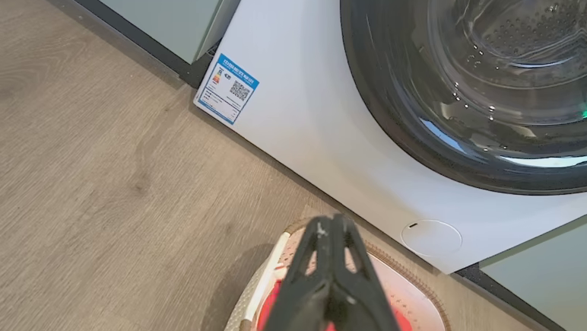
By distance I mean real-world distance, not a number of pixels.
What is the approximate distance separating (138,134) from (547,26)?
57.8 centimetres

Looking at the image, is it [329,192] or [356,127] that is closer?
[356,127]

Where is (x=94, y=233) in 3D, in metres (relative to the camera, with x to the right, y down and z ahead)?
(-0.248, 0.085, 0.494)

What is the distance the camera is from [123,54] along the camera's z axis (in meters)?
0.673

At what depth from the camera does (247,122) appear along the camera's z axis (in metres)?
0.636

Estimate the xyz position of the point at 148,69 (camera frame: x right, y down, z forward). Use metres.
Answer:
(-0.248, -0.165, 0.680)

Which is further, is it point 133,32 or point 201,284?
point 133,32

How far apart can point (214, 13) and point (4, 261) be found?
1.277 feet

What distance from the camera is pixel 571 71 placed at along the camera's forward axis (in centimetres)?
41.7

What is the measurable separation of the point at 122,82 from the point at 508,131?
59.2cm

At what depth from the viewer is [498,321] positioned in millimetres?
789

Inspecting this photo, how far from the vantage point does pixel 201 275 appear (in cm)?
52.7

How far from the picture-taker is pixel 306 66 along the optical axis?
1.716 ft

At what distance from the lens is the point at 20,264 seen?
1.442 feet

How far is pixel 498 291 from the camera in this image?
750mm

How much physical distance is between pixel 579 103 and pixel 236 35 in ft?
1.504

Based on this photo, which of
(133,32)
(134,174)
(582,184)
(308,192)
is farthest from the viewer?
(308,192)

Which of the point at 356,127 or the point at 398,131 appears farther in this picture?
the point at 356,127

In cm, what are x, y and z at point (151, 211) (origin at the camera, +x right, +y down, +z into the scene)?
(-19.6, 6.5, 54.4)

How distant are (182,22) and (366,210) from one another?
42.8 centimetres

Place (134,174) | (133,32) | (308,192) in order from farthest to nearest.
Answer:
1. (308,192)
2. (133,32)
3. (134,174)

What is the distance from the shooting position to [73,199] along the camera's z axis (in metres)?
0.505

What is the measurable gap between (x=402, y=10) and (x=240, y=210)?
0.380m
